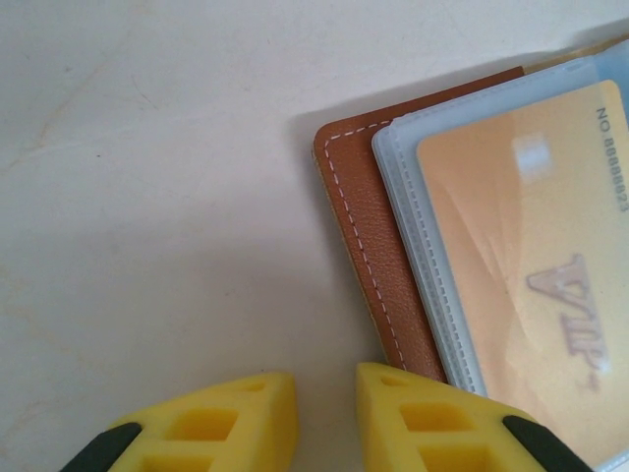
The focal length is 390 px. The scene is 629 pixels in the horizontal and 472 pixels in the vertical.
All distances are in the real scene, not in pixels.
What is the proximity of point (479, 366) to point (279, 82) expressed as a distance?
7.5 cm

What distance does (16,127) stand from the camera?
7.5cm

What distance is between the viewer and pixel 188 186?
0.265 feet

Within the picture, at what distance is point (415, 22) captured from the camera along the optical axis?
87 mm

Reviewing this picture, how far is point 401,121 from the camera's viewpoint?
8.0 cm

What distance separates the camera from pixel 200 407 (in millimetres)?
70

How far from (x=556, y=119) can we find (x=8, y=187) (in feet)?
0.38

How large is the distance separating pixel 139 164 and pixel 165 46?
0.081ft

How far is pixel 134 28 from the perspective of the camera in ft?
0.25

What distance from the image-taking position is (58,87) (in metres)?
0.08

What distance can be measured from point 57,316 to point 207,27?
0.07 meters

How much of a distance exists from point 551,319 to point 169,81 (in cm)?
9.7

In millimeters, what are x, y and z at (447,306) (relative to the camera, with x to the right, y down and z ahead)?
(28, 15, 82)

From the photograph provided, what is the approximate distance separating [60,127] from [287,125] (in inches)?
1.79

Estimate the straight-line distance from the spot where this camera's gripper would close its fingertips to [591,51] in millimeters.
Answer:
104

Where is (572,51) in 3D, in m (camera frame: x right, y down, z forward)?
(0.063, -0.045, 0.094)

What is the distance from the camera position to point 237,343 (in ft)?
0.28

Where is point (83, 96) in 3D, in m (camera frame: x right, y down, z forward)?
(-0.046, -0.028, 0.077)

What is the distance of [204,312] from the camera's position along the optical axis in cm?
8.2

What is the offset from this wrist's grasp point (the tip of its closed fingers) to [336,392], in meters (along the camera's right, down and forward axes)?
(0.003, 0.001, -0.006)

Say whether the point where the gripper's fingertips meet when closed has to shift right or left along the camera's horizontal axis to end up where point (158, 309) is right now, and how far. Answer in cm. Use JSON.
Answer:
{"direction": "left", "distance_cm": 3.4}
